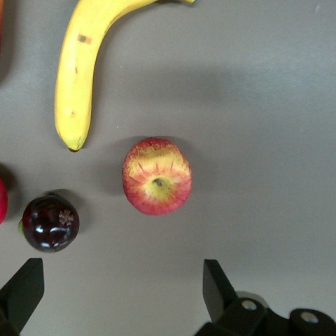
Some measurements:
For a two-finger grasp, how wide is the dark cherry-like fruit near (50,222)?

Approximately 5.8 centimetres.

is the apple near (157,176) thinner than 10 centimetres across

yes

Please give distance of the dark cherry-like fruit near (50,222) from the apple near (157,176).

It's about 11.9 centimetres.

